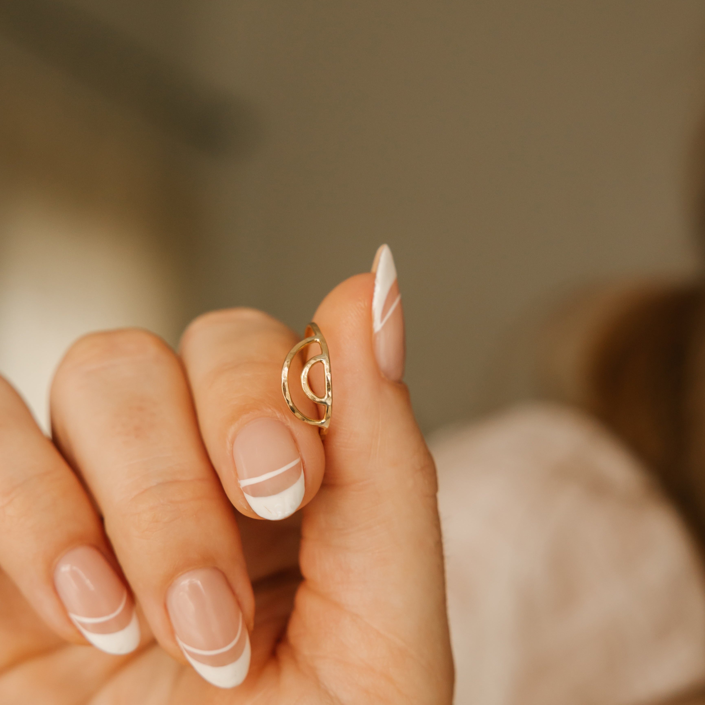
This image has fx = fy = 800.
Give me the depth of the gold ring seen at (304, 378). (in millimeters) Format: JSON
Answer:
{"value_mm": 122}
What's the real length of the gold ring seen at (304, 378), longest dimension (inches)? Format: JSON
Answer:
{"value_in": 0.7}
